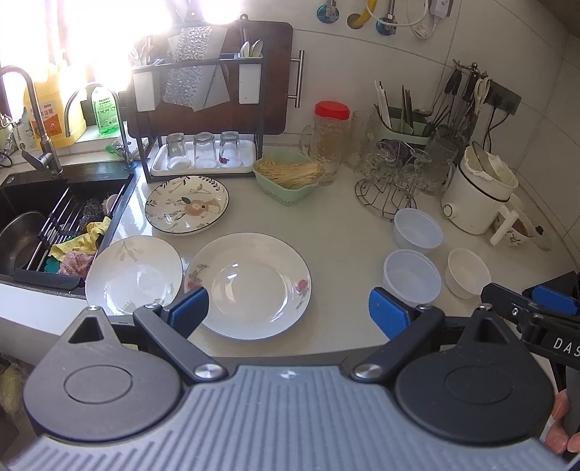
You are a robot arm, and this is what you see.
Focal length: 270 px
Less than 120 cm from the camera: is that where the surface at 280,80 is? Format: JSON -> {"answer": true}
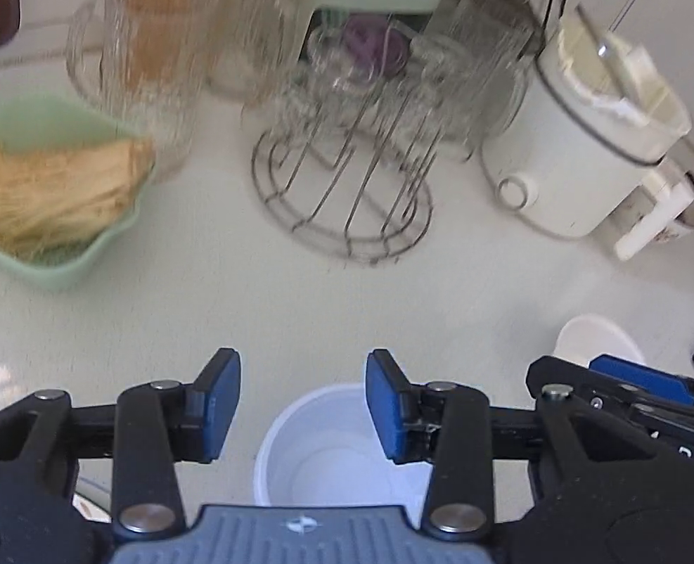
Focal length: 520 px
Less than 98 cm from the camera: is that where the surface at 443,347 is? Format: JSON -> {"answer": true}
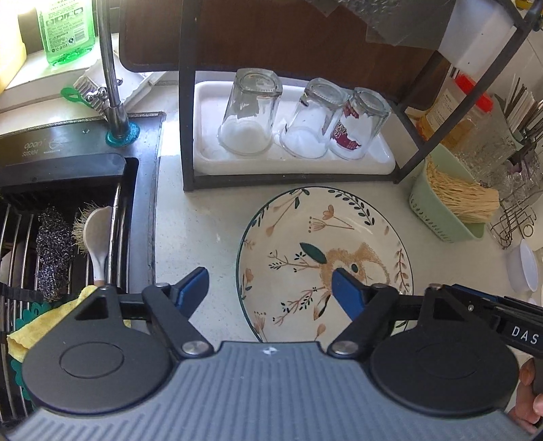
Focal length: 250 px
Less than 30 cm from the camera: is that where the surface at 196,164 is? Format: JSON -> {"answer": true}
